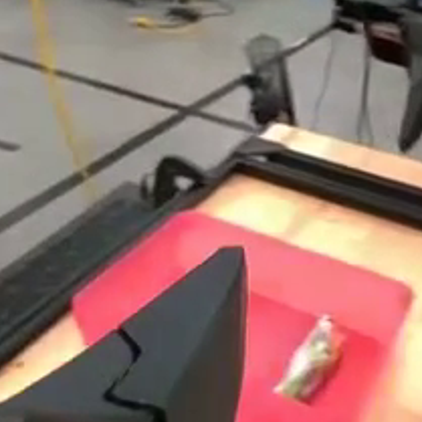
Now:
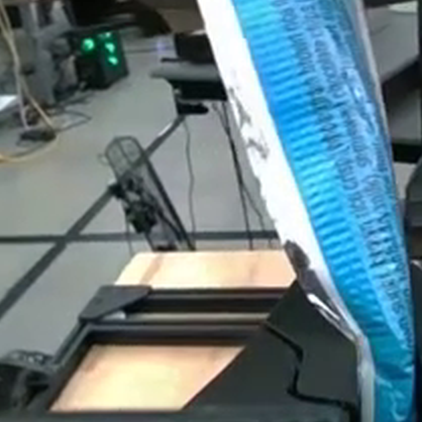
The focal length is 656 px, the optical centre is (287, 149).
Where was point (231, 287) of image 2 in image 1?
[347, 166]
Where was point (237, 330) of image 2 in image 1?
[346, 194]
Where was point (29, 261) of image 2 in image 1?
[152, 120]
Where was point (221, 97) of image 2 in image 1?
[373, 21]
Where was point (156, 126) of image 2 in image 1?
[291, 36]
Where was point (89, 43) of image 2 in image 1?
out of view
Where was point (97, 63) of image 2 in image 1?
out of view
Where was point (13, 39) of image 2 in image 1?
out of view
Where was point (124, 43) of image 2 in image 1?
out of view
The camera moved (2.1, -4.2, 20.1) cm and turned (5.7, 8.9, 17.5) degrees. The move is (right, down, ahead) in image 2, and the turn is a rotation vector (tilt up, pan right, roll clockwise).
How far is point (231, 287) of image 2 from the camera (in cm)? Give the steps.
Same point in image 1: (347, 166)
Lens distortion: small
Without the rotation = (347, 166) rotated by (-5.7, -8.9, -17.5) degrees = (259, 227)
Disparity in y = 227 - 287 = -60 px
Pixels from centre = 227 - 149 = 78 px
Depth = (focal length * move down - pixels from centre * move ahead) / disparity = (656 * (-4.2) - 78 * 20.1) / (-60) = (-2755.2 - 1567.8) / (-60) = -4323 / (-60) = 72.0 cm
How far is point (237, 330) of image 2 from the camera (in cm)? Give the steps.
Same point in image 1: (346, 194)
Lens distortion: small
Without the rotation = (346, 194) rotated by (-5.7, -8.9, -17.5) degrees = (266, 255)
Disparity in y = 255 - 330 = -75 px
Pixels from centre = 255 - 149 = 106 px
Depth = (focal length * move down - pixels from centre * move ahead) / disparity = (656 * (-4.2) - 106 * 20.1) / (-75) = (-2755.2 - 2130.6) / (-75) = -4885.8 / (-75) = 65.1 cm
